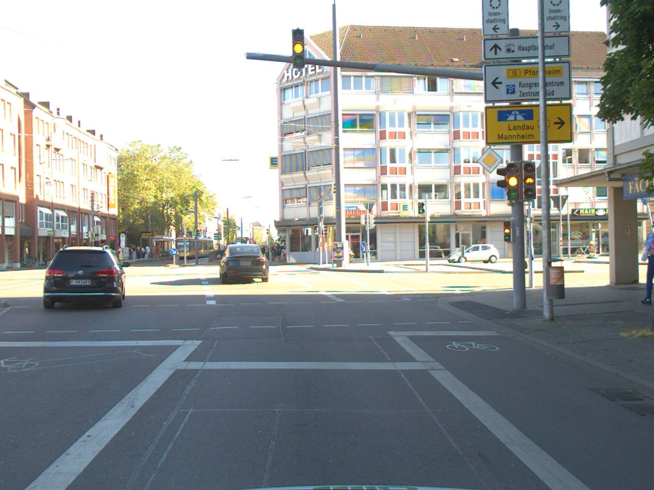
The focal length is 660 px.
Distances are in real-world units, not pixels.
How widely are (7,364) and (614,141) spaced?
59.1 ft

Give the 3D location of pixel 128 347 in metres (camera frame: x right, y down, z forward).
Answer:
(-2.80, 1.39, 9.36)

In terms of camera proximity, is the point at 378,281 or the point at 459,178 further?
the point at 459,178

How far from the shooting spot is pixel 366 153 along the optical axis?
5820cm

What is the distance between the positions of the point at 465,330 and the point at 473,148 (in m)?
49.9

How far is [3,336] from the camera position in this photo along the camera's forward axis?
10.6 m

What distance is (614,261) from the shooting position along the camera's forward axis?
2018 cm

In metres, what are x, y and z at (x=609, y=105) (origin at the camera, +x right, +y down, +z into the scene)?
(5.32, -2.51, 12.37)

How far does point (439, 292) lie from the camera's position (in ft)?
65.7

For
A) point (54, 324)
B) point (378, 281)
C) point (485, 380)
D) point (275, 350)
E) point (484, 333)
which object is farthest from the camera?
point (378, 281)

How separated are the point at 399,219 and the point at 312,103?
12.7 meters

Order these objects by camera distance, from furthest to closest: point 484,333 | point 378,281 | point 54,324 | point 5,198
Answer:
point 5,198 > point 378,281 > point 54,324 > point 484,333

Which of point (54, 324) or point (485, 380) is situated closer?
point (485, 380)

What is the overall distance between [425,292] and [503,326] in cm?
817

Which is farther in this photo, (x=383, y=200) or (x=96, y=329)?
(x=383, y=200)

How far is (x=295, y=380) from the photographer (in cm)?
720

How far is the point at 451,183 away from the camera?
2335 inches

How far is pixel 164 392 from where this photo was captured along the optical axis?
6.52 meters

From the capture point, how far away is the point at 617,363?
7.87m

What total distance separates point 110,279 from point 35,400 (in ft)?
30.2

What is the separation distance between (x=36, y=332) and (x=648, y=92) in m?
10.5

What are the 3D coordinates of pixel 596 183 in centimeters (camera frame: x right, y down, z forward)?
(797, -174, 1945)

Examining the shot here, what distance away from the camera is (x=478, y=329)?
11.5 metres
